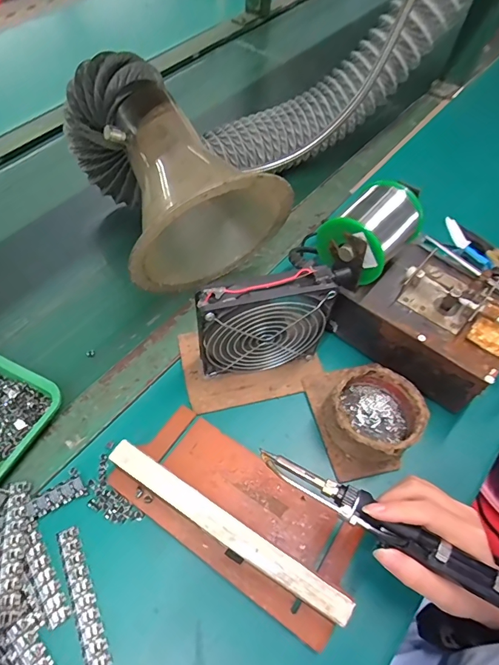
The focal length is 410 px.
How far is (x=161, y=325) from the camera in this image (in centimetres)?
46.6

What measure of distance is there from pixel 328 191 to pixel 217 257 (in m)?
0.234

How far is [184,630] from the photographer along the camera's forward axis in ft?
0.993

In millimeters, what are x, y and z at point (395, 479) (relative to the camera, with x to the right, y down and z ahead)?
(135, 137, 381)

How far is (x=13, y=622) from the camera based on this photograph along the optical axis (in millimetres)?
289

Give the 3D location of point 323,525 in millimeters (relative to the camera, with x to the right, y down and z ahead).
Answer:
(63, 166, 346)

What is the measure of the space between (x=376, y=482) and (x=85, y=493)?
10.46 inches

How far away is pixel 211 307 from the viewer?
0.330 meters

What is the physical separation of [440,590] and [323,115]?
0.562 m

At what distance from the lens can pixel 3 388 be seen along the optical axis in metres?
0.396

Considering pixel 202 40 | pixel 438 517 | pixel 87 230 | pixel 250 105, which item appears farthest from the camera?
pixel 250 105

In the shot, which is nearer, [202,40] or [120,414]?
[120,414]

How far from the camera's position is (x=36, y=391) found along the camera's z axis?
1.289ft

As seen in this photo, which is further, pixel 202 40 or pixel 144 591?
pixel 202 40

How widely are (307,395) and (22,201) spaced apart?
493 mm

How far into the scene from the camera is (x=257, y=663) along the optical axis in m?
0.292

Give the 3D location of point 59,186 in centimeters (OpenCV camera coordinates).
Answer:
(-28.0, -21.5, 59.4)

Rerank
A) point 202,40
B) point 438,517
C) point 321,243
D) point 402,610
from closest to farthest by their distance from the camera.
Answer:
1. point 438,517
2. point 402,610
3. point 321,243
4. point 202,40

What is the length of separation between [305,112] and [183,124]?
230 millimetres

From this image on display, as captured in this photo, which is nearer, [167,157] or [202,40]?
[167,157]

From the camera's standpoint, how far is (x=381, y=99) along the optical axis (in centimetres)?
58.9

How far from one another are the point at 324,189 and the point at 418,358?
0.325 metres

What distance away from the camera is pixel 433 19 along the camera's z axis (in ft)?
1.943
